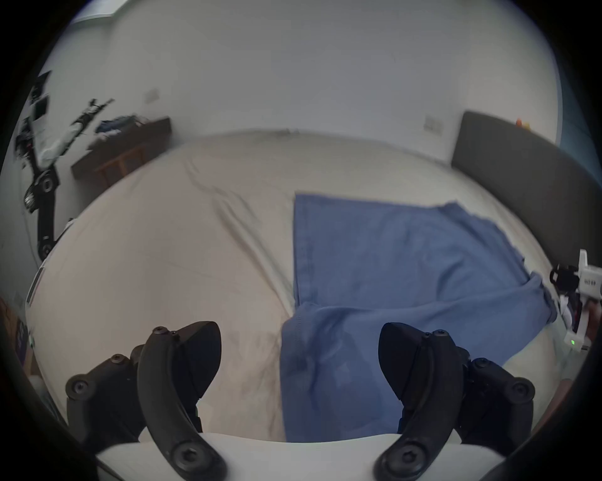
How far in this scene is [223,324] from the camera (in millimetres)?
159

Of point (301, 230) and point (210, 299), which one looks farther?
point (301, 230)

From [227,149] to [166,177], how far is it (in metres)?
0.298

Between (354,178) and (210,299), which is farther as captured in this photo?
(354,178)

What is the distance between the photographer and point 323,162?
0.531 metres

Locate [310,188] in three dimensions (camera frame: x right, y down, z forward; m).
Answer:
(0.020, -0.117, 0.382)

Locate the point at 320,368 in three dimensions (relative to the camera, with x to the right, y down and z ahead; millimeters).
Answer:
(17, 113, 132)

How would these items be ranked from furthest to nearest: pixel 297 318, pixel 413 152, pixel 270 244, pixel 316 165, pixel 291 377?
pixel 413 152 → pixel 316 165 → pixel 270 244 → pixel 297 318 → pixel 291 377

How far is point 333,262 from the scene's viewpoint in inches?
9.01

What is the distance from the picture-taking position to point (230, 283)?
0.648ft

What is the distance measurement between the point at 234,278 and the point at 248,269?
0.021m

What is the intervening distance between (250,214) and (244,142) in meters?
0.656

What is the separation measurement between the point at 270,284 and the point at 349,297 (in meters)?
0.091

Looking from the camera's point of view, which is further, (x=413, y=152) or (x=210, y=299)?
(x=413, y=152)

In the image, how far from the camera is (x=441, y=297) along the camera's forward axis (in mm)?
185

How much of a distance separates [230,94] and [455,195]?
1360mm

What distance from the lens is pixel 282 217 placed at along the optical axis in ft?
0.972

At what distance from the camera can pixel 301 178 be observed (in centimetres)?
42.4

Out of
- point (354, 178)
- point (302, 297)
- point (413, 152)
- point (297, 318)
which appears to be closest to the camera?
point (297, 318)

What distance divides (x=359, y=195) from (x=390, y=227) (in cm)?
11.3

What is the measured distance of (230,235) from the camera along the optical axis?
10.20 inches

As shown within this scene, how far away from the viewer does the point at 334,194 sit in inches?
14.52

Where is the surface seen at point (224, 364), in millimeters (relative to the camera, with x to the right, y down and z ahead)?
(-71, 114, 130)
